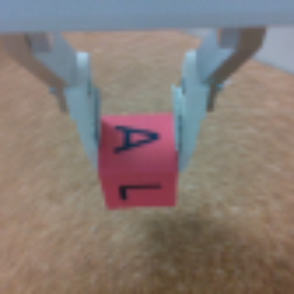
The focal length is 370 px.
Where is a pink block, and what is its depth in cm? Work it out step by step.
Position in the image: (141, 162)
Opposite edges: (98, 163), (175, 158)
Apparent size = sqrt((175 - 98)^2 + (163 - 158)^2) = 77 px
Actual size: about 3.6 cm
Depth = focal length * actual size / apparent size = 370 * 3.6 / 77 = 17.3 cm
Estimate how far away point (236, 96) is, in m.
0.299
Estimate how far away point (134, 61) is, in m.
0.355
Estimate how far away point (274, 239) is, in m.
0.217
